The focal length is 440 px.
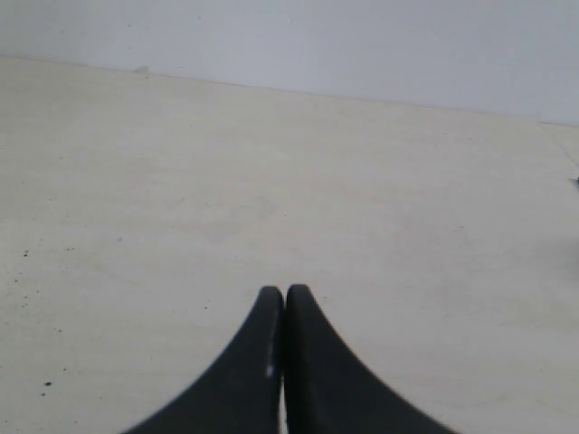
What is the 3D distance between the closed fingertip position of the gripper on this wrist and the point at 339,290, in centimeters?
25.0

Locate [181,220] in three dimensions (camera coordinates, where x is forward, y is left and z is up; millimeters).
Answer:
(413, 99, -21)

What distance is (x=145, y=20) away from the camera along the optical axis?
0.638 meters

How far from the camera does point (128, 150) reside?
50.2 centimetres

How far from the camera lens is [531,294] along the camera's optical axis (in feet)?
1.263

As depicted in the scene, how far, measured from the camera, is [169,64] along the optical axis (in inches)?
26.59

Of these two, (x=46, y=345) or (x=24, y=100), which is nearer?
(x=46, y=345)

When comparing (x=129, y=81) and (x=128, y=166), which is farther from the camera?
(x=129, y=81)

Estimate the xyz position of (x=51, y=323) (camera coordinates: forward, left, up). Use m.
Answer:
(0.309, 0.163, -0.087)

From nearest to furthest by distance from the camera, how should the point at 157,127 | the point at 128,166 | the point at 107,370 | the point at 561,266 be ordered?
1. the point at 107,370
2. the point at 561,266
3. the point at 128,166
4. the point at 157,127

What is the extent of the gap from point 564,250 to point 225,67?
499 mm

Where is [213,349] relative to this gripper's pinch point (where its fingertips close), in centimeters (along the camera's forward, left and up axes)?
(18.6, 5.1, -7.2)

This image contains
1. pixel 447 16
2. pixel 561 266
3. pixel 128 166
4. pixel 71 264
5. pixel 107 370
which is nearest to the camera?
pixel 107 370

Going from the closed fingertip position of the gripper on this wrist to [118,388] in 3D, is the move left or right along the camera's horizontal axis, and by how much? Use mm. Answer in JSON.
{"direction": "left", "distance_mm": 103}

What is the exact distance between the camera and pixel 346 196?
47.5 centimetres

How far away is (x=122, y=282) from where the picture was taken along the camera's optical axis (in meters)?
0.345

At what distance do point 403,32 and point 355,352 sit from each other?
18.99 inches

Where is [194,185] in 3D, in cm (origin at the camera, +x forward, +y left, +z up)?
(46.1, 9.6, 1.2)

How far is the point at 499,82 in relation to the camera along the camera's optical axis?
0.675m

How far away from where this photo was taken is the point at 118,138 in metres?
0.520

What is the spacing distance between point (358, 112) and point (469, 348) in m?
0.406

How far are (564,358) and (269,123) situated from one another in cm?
41.2

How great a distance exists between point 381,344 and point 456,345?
0.057 metres

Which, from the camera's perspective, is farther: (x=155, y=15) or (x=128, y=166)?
(x=155, y=15)

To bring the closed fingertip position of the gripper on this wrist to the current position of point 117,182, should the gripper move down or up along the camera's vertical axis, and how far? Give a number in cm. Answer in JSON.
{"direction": "up", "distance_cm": 4.7}

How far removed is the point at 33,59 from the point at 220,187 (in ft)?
1.410

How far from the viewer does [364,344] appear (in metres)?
0.323
